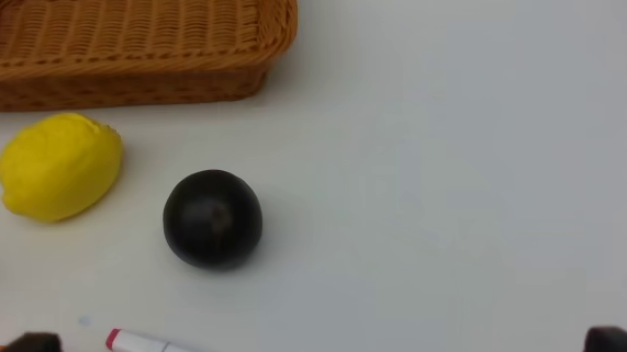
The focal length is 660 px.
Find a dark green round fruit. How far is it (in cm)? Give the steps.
Position in the image: (211, 208)
Endpoints: (163, 219), (261, 219)
Size in the image = 261 - 163 = 98 px
Real size ≈ 6.2 cm
Distance = focal length * real size / size in the image = 660 * 6.2 / 98 = 41.8 cm
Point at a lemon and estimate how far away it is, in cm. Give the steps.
Position in the image: (59, 165)
Endpoints: (2, 195), (119, 137)
Size in the image = sqrt((119 - 2)^2 + (195 - 137)^2) = 131 px
Real size ≈ 8.6 cm
Distance = focal length * real size / size in the image = 660 * 8.6 / 131 = 43.3 cm
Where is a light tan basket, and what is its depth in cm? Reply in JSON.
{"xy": [75, 16], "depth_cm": 59.8}
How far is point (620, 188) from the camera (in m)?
0.467
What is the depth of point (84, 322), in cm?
42.1
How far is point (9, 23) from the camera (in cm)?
59.4
